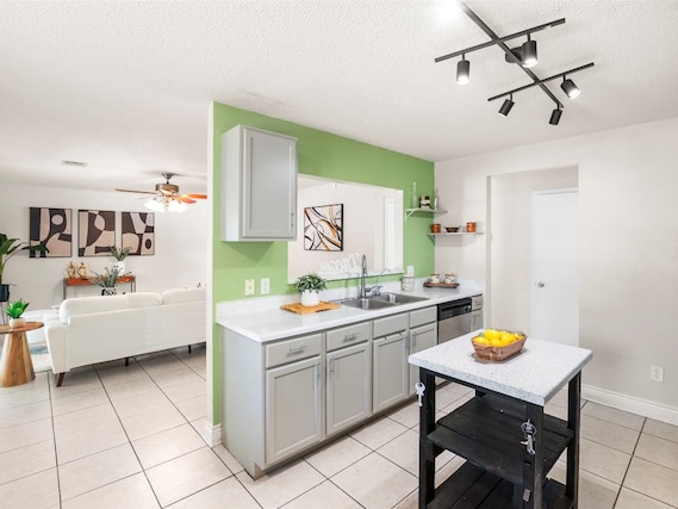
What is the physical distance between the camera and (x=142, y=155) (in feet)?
13.6

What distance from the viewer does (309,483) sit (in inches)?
84.6

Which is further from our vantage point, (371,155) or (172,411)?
(371,155)

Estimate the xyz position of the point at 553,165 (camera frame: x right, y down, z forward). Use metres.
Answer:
(2.09, -0.87, 3.43)

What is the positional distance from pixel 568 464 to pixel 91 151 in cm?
496

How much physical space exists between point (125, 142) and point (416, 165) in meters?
3.09

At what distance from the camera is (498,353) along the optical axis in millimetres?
1655

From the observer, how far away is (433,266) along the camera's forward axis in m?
4.42

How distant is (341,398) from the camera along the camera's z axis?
2.54 m

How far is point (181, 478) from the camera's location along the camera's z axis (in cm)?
222

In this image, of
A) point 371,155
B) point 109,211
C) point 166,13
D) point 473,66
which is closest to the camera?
point 166,13

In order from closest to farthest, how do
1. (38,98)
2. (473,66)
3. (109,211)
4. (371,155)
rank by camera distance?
(473,66)
(38,98)
(371,155)
(109,211)

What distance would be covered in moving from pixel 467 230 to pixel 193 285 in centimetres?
600

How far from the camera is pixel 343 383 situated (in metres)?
2.55

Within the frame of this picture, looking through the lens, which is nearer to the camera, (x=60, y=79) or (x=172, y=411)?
(x=60, y=79)

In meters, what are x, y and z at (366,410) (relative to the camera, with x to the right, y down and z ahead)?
(0.21, 1.19, 2.72)

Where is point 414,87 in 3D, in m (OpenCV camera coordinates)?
(0.49, -1.08, 2.30)

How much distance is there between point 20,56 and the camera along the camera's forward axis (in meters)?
1.95

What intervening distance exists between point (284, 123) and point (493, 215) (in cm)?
275

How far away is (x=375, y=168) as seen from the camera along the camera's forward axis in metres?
3.71

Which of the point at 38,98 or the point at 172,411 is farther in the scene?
the point at 172,411

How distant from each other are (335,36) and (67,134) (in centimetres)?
294

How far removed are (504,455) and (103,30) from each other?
2666 millimetres
